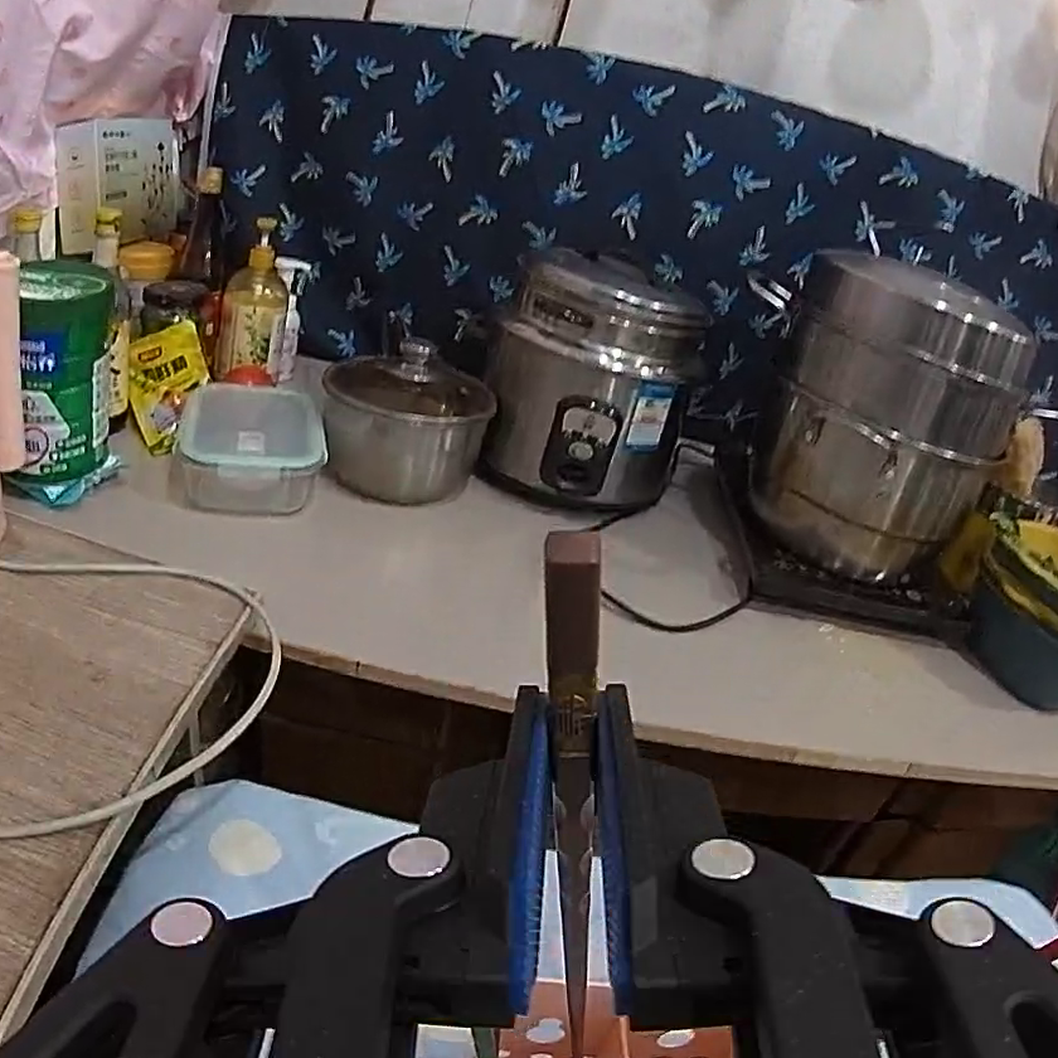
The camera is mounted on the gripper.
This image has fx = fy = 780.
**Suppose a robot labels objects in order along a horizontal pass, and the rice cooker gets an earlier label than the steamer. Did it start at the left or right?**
left

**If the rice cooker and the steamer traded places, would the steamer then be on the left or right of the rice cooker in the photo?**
left

